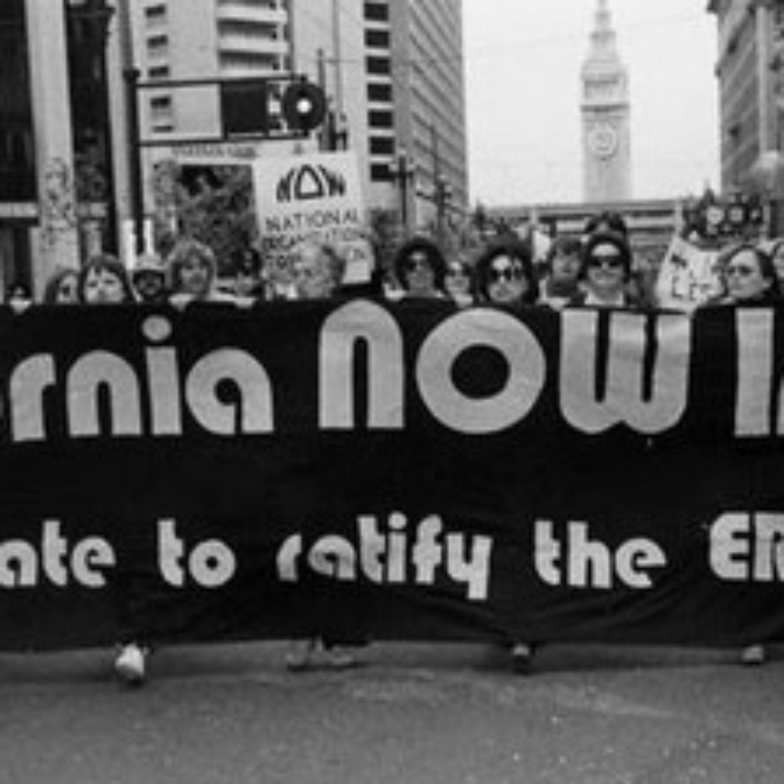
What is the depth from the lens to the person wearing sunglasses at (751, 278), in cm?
642.8
